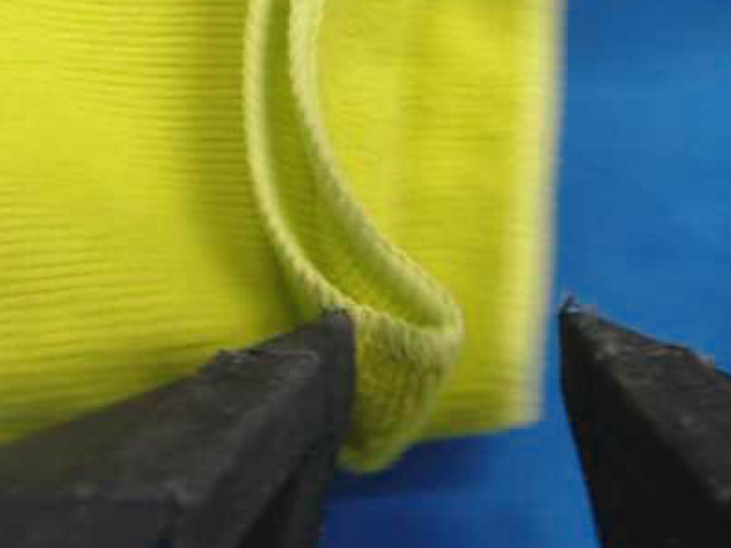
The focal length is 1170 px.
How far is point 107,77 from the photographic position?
19.3cm

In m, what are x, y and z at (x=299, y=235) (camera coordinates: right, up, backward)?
(-0.010, 0.006, -0.185)

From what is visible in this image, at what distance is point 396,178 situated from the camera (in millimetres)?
183

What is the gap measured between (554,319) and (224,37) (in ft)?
0.238

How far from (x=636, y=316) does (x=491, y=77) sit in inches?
1.92

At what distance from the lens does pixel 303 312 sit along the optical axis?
0.603 ft

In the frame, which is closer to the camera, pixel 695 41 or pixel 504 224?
pixel 504 224

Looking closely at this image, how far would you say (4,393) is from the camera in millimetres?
182

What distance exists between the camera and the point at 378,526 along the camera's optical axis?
18.8 centimetres

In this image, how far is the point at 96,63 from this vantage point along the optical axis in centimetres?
19.4

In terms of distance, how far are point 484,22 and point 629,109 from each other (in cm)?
3.8

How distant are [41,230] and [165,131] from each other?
2.8 centimetres

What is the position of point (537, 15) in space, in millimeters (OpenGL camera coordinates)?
(27, 41, -185)

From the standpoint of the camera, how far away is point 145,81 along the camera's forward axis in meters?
0.193

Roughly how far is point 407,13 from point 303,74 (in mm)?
20

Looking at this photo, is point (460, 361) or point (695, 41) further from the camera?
point (695, 41)

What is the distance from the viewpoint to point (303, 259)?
0.182m

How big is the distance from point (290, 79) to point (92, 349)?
52 mm

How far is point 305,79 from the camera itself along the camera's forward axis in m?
0.185

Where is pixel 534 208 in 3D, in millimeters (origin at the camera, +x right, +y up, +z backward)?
(25, 10, -175)
